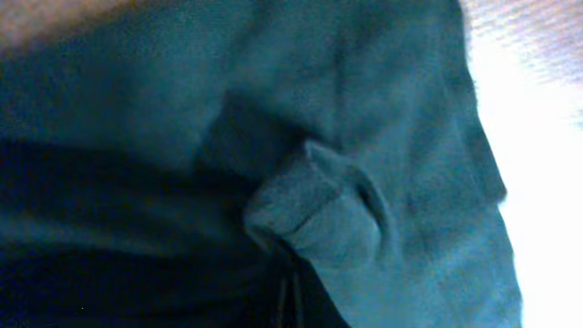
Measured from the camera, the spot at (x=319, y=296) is 7 cm away.
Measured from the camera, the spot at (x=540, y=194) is 12 cm away.
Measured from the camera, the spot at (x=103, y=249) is 10 cm away.
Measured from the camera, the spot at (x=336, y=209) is 10 cm away.
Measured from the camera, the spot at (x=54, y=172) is 9 cm away.
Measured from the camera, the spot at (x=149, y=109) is 8 cm away.
